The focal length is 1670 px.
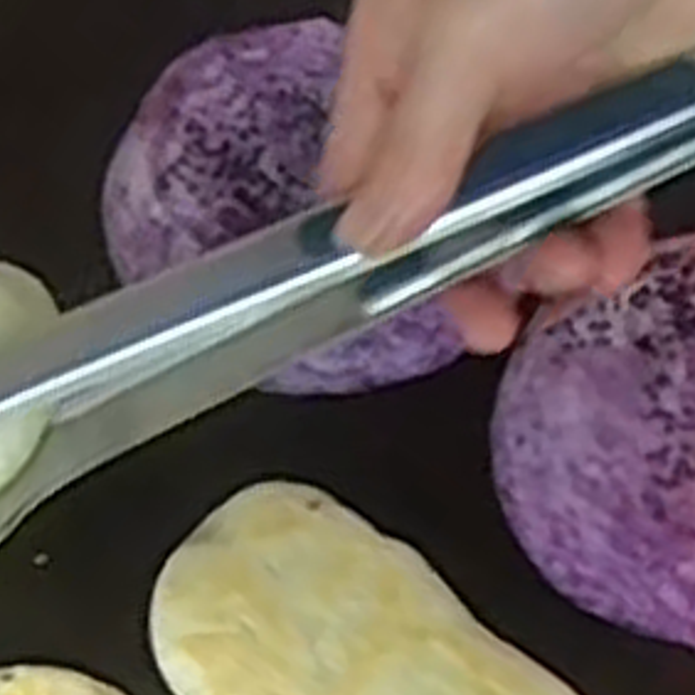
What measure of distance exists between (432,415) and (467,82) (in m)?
0.11

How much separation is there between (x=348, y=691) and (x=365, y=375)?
9.1 cm

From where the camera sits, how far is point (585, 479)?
406 mm

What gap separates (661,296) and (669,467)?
5.3 centimetres

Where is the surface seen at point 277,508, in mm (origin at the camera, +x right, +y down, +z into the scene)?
(-17, 39, 403)

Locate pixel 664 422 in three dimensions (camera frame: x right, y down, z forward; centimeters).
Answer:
(7.9, 1.9, 41.1)

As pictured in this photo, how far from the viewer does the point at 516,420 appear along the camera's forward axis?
1.379 ft

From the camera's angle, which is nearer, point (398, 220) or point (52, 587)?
point (398, 220)

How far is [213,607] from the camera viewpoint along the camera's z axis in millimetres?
393

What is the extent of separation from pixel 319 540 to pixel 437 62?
0.12 metres

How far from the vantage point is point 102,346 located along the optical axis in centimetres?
40.0

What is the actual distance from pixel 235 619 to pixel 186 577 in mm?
16

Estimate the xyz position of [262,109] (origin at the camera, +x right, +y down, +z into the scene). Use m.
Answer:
(-0.023, -0.066, 0.468)

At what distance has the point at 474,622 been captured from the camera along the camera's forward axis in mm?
388

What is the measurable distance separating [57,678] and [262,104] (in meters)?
0.17

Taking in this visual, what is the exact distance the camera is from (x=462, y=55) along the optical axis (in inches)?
14.13

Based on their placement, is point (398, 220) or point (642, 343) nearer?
point (398, 220)

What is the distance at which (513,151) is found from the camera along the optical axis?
0.39 metres

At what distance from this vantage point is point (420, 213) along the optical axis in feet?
1.23

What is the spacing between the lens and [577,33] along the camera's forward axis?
1.167 feet
